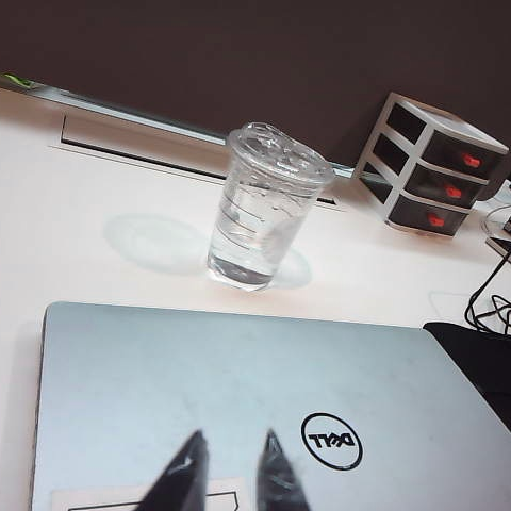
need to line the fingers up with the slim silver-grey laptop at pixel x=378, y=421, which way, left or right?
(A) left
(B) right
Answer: B
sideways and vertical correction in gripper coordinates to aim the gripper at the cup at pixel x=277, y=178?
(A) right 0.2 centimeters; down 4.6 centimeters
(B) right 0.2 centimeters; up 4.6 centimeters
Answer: A
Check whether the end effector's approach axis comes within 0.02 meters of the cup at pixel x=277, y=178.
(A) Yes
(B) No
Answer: B
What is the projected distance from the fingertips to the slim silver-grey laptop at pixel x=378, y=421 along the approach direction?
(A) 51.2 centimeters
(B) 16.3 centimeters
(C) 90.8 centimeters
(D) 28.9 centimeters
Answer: B
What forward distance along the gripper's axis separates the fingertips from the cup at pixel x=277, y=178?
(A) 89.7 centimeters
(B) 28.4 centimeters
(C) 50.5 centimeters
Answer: B
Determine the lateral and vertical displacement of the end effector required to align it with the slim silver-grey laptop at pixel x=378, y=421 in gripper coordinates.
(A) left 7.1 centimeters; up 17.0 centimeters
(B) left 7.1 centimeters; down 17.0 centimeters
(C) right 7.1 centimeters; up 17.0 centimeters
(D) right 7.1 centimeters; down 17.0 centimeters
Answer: D
